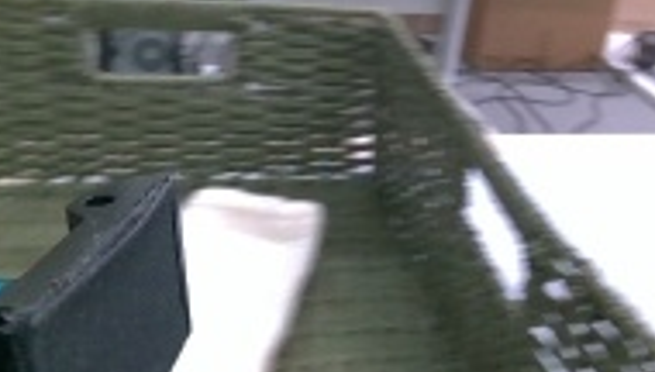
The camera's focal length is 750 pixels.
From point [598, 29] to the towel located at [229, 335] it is 2.62 m.
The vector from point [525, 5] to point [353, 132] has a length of 2.24 m.
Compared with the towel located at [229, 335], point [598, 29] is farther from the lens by 2.32 m.
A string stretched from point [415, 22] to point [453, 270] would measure 2.30 m.
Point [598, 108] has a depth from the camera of 2.44 m.
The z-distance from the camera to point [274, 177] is 0.48 m.
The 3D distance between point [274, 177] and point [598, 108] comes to 2.19 m.
